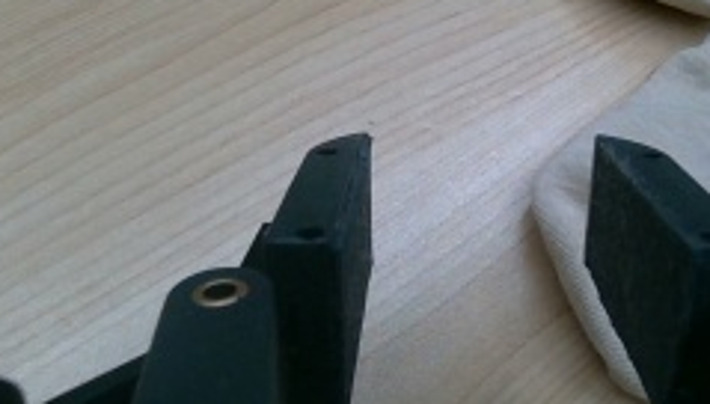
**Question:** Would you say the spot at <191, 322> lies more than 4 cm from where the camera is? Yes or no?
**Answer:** Yes

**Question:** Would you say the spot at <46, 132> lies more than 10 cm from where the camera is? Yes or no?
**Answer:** Yes

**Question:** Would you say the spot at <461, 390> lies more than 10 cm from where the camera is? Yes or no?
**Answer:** Yes

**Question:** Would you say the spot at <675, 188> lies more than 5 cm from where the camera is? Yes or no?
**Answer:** Yes

